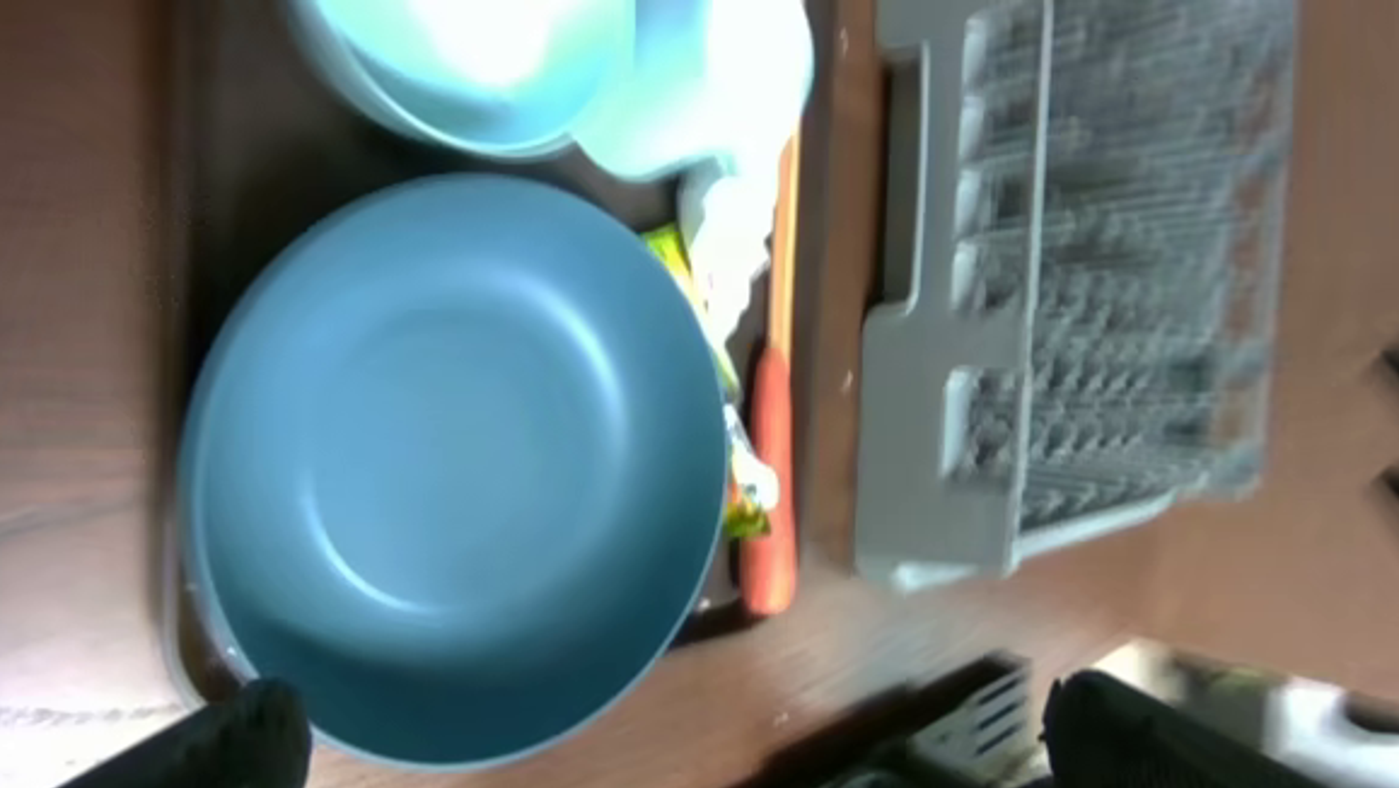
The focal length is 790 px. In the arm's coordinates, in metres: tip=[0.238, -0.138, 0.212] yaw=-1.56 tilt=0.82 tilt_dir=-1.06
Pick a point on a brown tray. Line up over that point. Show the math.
Brown tray: pixel (279, 155)
Where the gripper would land: (230, 495)
Error right in the picture ≈ 0.023 m
Error up in the picture ≈ 0.110 m
Picture right, in the arm's axes = (cos(yaw), sin(yaw)) = (cos(-1.56), sin(-1.56)) = (0.011, -1.000)
Picture up, in the arm's axes = (-sin(yaw), cos(yaw)) = (1.000, 0.011)
Move = error right × picture right + error up × picture up = 0.023 × (0.011, -1.000) + 0.110 × (1.000, 0.011) = (0.110, -0.022) m
Target = tip + move = (0.238, -0.138) + (0.110, -0.022) = (0.348, -0.160) m
Distance to move = √(0.110² + (-0.022)²) = 0.112 m
Lined up already (within 0.02 m)? 0.112 ≥ 0.02, so no
